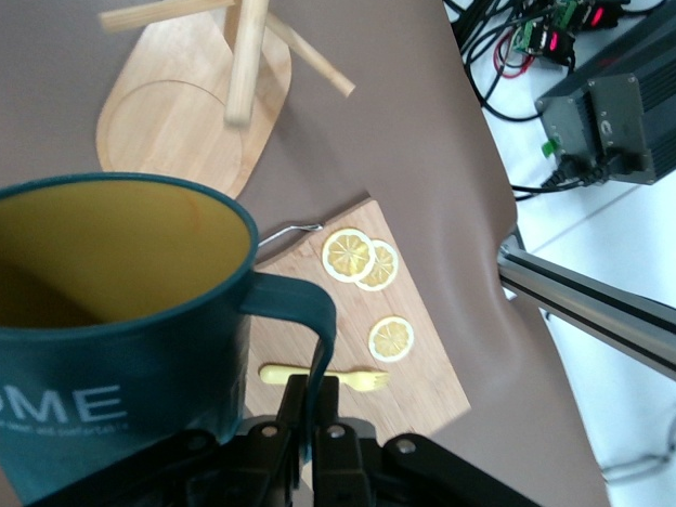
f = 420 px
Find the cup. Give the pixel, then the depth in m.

column 109, row 339, 0.084 meters

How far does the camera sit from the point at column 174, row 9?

Approximately 0.359 meters.

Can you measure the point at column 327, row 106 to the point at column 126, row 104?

Around 0.186 meters.

